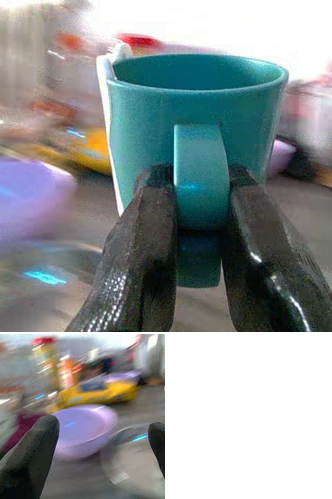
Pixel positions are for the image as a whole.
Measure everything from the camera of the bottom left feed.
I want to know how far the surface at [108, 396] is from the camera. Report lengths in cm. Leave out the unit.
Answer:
43.2
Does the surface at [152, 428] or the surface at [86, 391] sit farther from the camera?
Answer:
surface at [86, 391]
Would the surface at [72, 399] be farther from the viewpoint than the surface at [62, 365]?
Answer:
No
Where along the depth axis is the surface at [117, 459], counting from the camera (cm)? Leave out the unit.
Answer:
22.8
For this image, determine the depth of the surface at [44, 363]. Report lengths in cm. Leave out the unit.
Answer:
67.6
